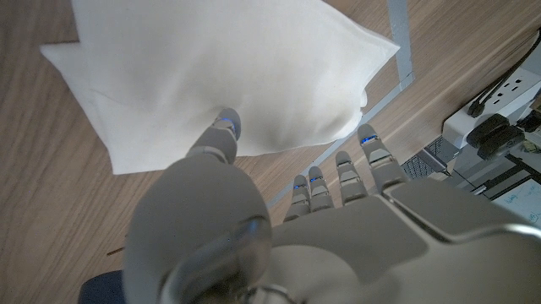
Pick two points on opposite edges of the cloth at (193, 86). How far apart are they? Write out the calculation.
Physical size ≈ 25.0 cm
Edge pixels: (69, 86), (364, 86)
Size in the image = 364 - 69 = 295 px
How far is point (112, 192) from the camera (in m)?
0.204
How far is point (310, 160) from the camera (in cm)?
30.6
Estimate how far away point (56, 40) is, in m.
0.115
